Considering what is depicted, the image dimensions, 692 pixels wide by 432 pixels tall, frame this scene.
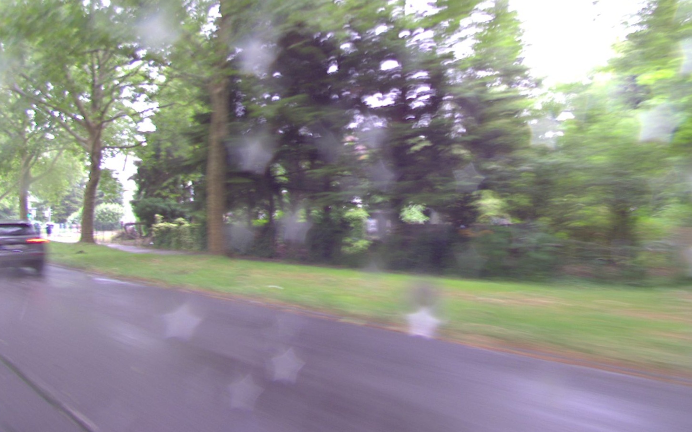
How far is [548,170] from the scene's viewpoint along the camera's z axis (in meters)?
14.5

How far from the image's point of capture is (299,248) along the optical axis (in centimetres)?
2245

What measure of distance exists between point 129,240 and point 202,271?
30.6m

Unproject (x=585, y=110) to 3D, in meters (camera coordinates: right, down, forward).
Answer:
(8.31, -3.57, 15.96)

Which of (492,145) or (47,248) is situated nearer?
(47,248)

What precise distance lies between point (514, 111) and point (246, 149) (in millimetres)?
9674

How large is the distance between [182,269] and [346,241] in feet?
25.3

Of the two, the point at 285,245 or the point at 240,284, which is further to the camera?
the point at 285,245

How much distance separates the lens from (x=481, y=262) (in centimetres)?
1544

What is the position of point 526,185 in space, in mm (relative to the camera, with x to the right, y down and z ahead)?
(6530, -1062, 16764)

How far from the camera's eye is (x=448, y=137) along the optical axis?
48.7ft

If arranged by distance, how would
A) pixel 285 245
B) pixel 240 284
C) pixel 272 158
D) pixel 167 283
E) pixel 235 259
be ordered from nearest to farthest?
pixel 240 284 < pixel 167 283 < pixel 235 259 < pixel 272 158 < pixel 285 245

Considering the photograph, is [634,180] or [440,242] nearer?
[634,180]

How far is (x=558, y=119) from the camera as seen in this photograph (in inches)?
646

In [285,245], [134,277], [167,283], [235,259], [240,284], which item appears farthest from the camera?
[285,245]

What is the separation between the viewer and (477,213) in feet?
53.8

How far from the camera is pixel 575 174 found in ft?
46.8

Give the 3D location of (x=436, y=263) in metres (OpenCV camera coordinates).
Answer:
(3.23, 1.63, 16.58)

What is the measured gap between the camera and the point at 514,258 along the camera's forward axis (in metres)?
14.9

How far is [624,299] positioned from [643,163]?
10.3 metres

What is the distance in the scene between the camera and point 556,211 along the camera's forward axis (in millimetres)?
16522

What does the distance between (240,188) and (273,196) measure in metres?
2.38

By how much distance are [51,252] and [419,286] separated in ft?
35.3
